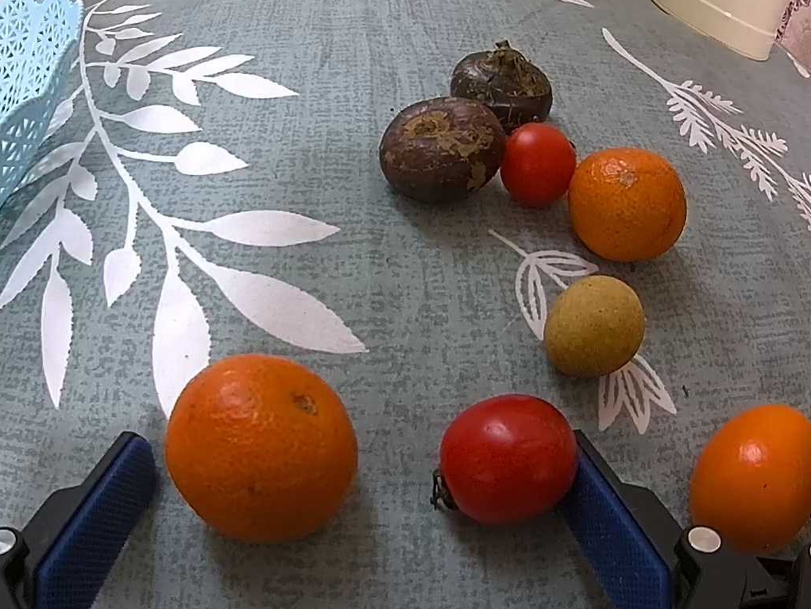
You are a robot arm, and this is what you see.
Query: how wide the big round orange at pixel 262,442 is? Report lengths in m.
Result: 0.037 m
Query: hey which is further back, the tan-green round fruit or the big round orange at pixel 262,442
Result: the tan-green round fruit
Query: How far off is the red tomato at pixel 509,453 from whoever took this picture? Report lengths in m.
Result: 0.087 m
